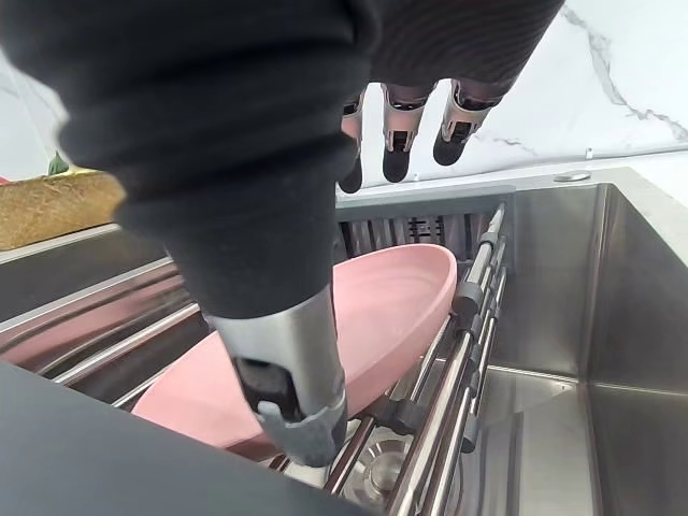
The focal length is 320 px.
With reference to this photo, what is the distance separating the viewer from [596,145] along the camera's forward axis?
38.4cm

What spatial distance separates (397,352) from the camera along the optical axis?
12.6cm

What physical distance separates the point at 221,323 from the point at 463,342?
0.118 metres

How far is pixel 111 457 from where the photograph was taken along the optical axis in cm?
9.3

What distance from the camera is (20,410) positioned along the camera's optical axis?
4.53 inches

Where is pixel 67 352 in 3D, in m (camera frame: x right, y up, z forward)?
(-0.199, -0.059, 0.240)

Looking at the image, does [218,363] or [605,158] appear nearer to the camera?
[218,363]

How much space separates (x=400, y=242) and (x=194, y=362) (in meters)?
0.259

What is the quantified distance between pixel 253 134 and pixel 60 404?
132 mm

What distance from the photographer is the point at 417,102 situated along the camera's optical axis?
0.482ft

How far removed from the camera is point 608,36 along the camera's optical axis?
0.349 metres

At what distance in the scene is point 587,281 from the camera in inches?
11.34

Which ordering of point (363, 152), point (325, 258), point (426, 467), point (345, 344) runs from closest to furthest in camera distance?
point (325, 258) → point (426, 467) → point (345, 344) → point (363, 152)

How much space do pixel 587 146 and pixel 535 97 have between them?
0.085m

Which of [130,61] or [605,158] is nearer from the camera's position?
[130,61]

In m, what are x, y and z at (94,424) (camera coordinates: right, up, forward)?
(-0.080, -0.050, 0.107)

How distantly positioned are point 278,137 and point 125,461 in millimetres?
99

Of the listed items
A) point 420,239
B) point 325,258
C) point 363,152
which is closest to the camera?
point 325,258

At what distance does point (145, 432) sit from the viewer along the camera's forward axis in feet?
0.333

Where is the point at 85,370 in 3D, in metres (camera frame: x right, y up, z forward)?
(-0.183, -0.072, 0.237)

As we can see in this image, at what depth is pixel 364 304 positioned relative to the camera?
25.3cm

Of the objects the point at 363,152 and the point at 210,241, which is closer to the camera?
the point at 210,241

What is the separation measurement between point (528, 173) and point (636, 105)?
4.82 inches
